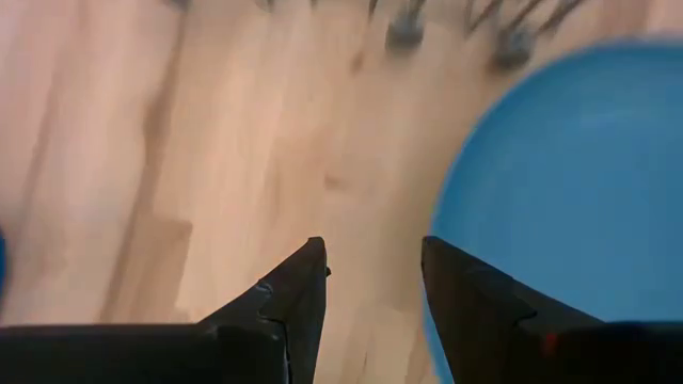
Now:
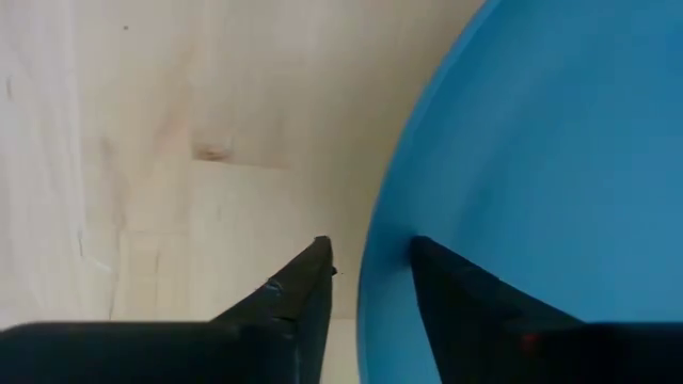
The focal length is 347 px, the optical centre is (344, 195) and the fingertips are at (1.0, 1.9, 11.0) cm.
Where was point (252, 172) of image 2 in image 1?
[356, 197]
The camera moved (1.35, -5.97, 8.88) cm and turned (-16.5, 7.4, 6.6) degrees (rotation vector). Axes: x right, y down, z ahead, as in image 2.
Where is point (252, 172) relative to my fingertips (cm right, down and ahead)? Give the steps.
Same point in image 1: (356, 197)
Lens distortion: small
Without the rotation = (356, 197) rotated by (16.5, -7.4, -6.6) degrees = (305, 95)
Parallax in y = 95 − 172 = -77 px
Pixels from centre = 95 − 195 = -100 px
Depth = (focal length × move down − pixels from centre × move ahead) / parallax = (347 × (-5.97) − (-100) × 8.88) / (-77) = (-2071.59 − (-888)) / (-77) = -1183.59 / (-77) = 15.4 cm
Right of the camera = (x − centre x) × depth / focal length = (252 − 344) × 15.4 / 347 = -4.1 cm
Down from the camera = (y − centre y) × depth / focal length = (172 − 195) × 15.4 / 347 = -1.0 cm
From the fingertips = (right, down, depth) − fingertips = (-4.1, -1.0, 15.4) − (1.0, 1.9, 11.0) = (-5.1, -2.9, 4.4) cm
Between the fingers? no
